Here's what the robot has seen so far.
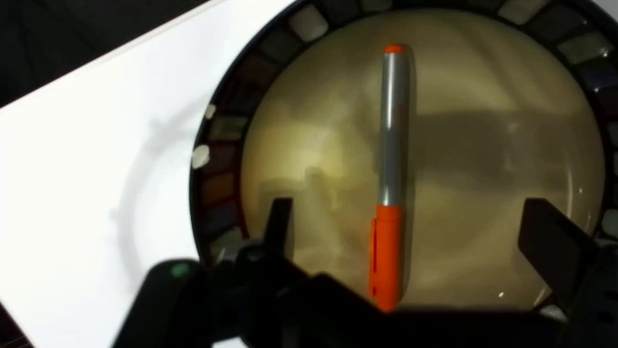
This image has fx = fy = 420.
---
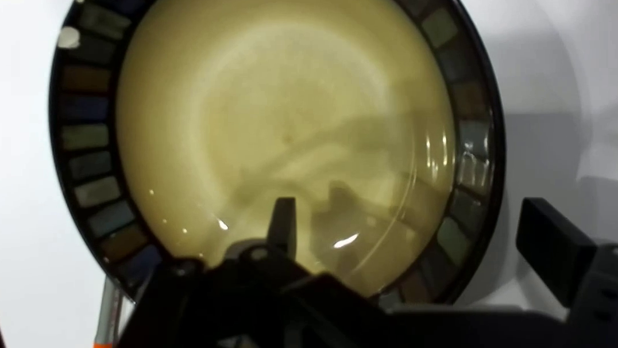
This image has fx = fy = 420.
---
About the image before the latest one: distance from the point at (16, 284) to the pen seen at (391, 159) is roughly 259 mm
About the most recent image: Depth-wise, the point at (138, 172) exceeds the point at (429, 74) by 54 mm.
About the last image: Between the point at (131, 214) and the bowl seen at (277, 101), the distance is 97 mm.
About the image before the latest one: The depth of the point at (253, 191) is 212 mm.
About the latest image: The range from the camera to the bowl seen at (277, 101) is 218 mm.
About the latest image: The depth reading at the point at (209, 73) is 221 mm.
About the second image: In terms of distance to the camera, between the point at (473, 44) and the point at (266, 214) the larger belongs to the point at (266, 214).
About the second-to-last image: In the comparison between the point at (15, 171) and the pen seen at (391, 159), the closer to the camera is the pen seen at (391, 159).
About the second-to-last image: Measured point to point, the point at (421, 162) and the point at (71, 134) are 198 mm apart.
